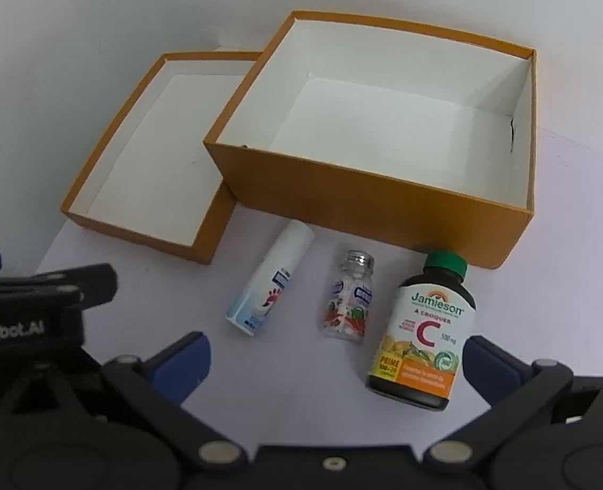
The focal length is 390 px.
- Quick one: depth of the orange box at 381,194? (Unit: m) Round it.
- Approximately 0.32 m.
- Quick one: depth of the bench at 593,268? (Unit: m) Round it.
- Approximately 0.34 m.
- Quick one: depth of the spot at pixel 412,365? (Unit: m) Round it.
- Approximately 0.29 m.
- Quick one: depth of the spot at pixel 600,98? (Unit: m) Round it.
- Approximately 0.34 m.
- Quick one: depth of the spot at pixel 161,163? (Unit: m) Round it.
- Approximately 0.51 m.
